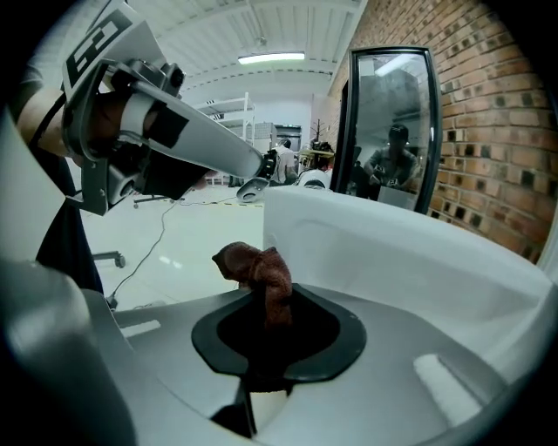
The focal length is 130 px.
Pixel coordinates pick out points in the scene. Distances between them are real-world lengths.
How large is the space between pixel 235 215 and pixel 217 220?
0.18 meters

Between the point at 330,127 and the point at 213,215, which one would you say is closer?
the point at 213,215

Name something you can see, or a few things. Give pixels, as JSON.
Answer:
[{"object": "cloth", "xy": [261, 268]}]

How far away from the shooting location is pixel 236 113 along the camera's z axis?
2622 millimetres

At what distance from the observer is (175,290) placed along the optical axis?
14.93 inches

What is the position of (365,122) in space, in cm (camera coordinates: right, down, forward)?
(34.6, -39.7, 40.7)

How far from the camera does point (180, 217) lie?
1.01 meters

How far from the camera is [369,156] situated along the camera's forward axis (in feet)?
1.46

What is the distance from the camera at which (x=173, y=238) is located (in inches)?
27.54

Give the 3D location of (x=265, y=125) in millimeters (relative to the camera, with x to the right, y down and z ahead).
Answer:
(-432, -2650, 3205)

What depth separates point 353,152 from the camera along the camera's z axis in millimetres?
474

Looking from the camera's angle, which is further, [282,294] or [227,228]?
[227,228]

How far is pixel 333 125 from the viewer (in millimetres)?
2051

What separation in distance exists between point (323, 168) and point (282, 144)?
3.247ft

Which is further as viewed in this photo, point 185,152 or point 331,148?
point 331,148

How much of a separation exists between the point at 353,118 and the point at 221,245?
89.2 centimetres

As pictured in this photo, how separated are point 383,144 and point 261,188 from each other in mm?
1450

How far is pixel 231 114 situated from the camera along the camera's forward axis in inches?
104.17
